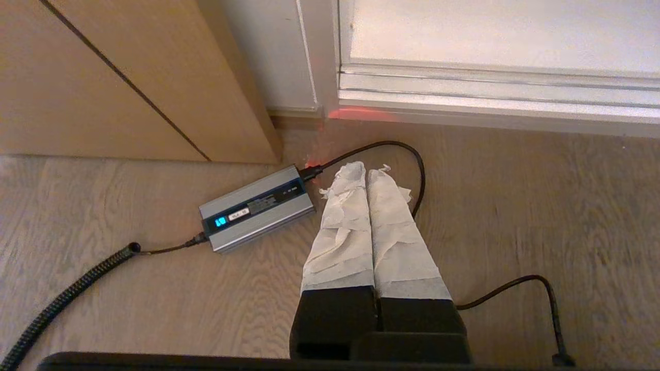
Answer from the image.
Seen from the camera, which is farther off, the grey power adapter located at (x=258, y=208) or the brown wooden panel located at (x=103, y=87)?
the grey power adapter
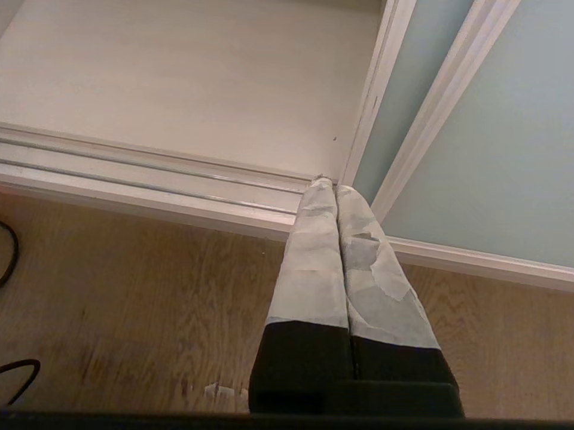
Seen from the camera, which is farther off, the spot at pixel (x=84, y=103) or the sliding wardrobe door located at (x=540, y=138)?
the spot at pixel (x=84, y=103)
